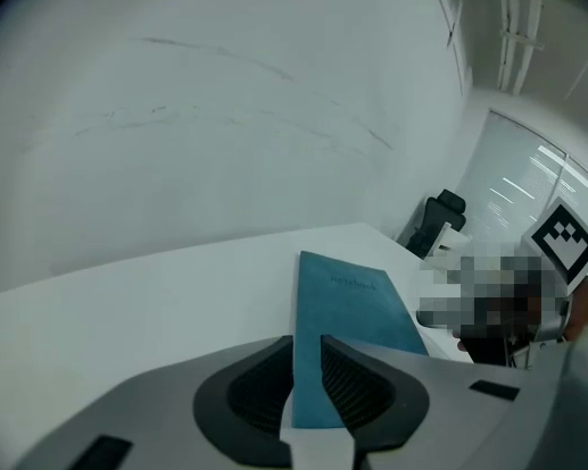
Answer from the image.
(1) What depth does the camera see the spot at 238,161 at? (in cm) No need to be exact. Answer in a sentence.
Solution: I'd estimate 39 cm.
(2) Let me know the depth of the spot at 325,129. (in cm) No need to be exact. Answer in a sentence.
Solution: I'd say 48 cm.
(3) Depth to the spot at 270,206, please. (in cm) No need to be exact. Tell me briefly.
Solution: 51 cm from the camera.
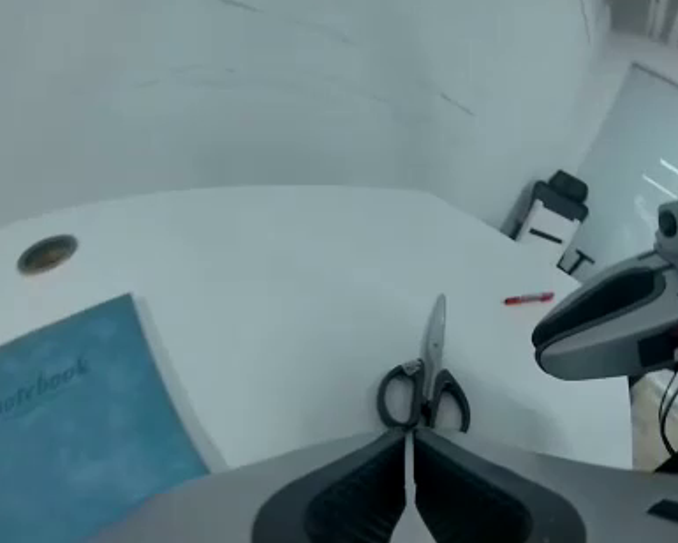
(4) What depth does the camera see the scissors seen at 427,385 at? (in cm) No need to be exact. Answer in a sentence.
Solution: I'd estimate 16 cm.
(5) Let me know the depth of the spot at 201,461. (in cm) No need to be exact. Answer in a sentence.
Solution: I'd say 10 cm.
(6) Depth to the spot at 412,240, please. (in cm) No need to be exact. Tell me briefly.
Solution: 39 cm from the camera.
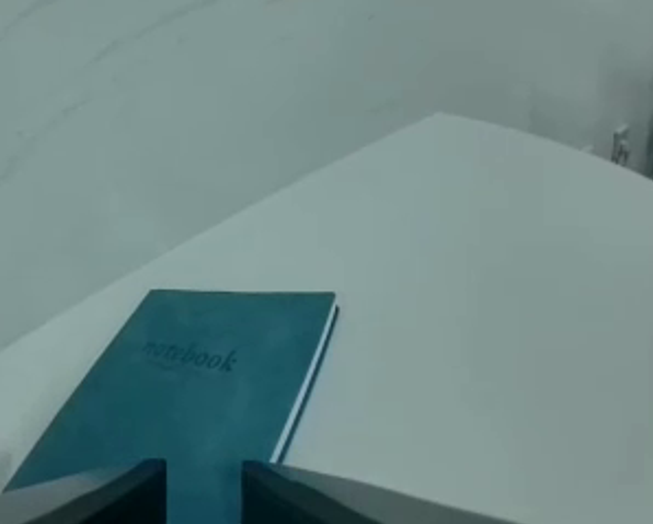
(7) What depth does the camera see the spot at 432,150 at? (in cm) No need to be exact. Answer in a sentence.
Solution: I'd estimate 31 cm.
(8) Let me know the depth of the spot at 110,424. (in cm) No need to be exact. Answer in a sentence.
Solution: I'd say 12 cm.
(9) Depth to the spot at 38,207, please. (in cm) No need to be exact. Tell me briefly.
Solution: 35 cm from the camera.
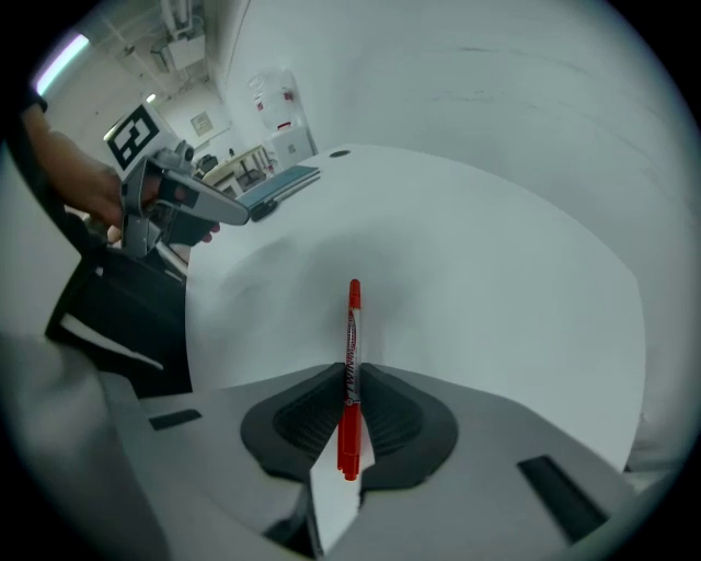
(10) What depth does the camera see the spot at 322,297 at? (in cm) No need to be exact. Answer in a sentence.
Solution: I'd estimate 16 cm.
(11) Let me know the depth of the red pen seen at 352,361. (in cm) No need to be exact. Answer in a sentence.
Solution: I'd say 11 cm.
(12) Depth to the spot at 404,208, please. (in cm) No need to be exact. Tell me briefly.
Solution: 22 cm from the camera.
